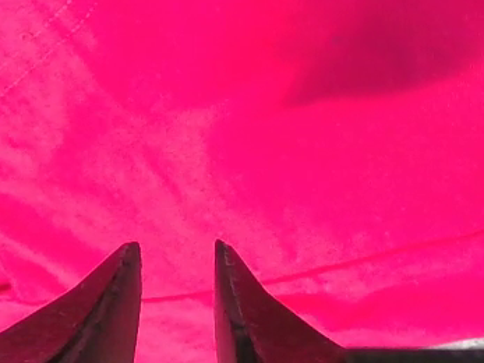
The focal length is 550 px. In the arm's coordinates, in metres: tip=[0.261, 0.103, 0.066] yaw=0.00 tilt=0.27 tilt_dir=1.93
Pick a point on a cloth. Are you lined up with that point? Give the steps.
Cloth: at (14, 66)
Where the gripper would land: (197, 152)
Error right in the image ≈ -0.060 m
Error up in the image ≈ 0.031 m
Image right, in the arm's axes = (cos(yaw), sin(yaw)) = (cos(0.00), sin(0.00)) = (1.000, 0.000)
Image up, in the arm's axes = (-sin(yaw), cos(yaw)) = (0.000, 1.000)
Move = error right × image right + error up × image up = -0.060 × (1.000, 0.000) + 0.031 × (0.000, 1.000) = (-0.060, 0.031) m
Goal = tip + move = (0.261, 0.103) + (-0.060, 0.031) = (0.201, 0.134) m
Distance to move = √((-0.060)² + 0.031²) = 0.068 m
Lined up (within 0.02 m)? 0.068 ≥ 0.02, so no
